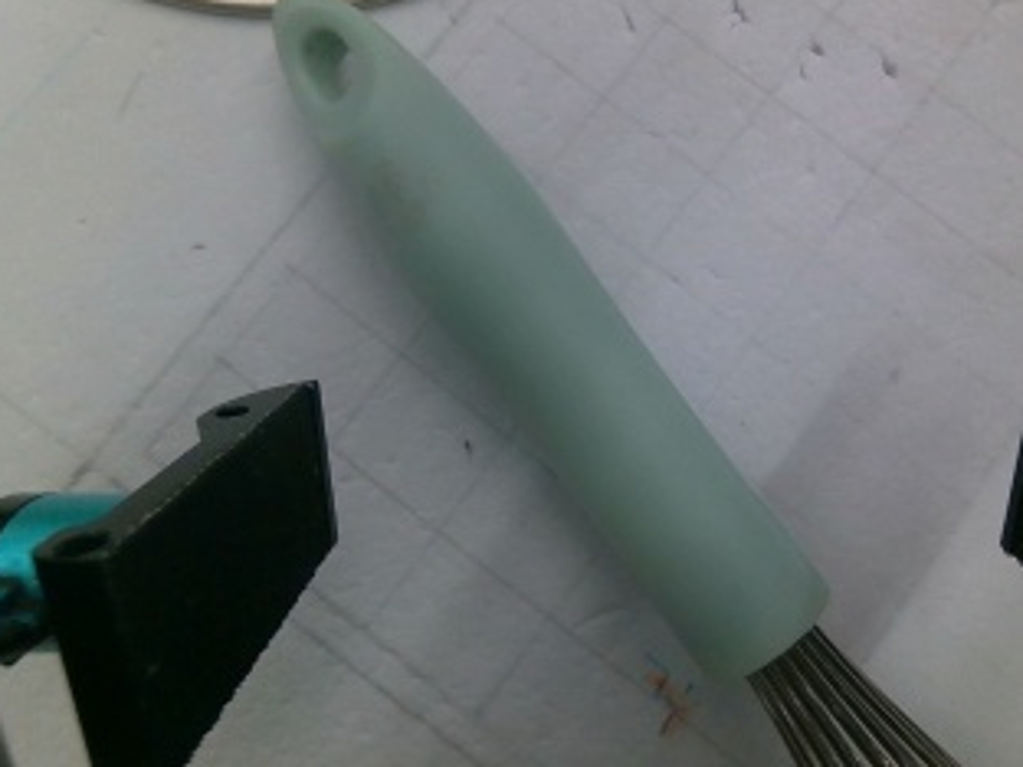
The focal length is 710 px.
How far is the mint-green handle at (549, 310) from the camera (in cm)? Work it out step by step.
Real size ≈ 2.1 cm
Edge pixels: (481, 362), (591, 280)
Size in pixels = sqrt((591 - 481)^2 + (362 - 280)^2) = 137 px
Distance = focal length * real size / size in pixels = 710 * 2.1 / 137 = 10.9 cm
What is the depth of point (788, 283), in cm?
12.7
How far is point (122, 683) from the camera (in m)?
0.06
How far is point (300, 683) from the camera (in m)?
0.12
